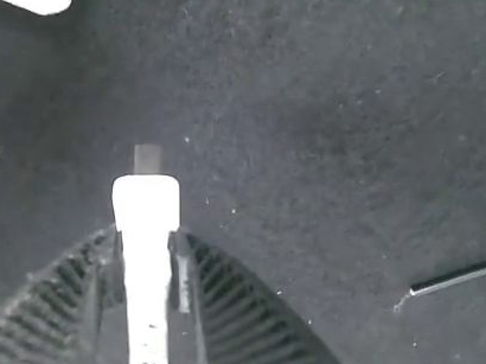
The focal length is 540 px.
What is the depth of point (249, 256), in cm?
20.9
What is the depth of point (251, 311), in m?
0.100
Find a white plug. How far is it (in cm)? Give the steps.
Pixel: (147, 199)
Edge pixels: (146, 174), (146, 363)
Span in the image = 363 - 174 = 189 px
Real span ~ 4.6 cm
Distance from the camera = focal length * real span / span in the image = 540 * 4.6 / 189 = 13.1 cm
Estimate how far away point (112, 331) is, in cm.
22.6
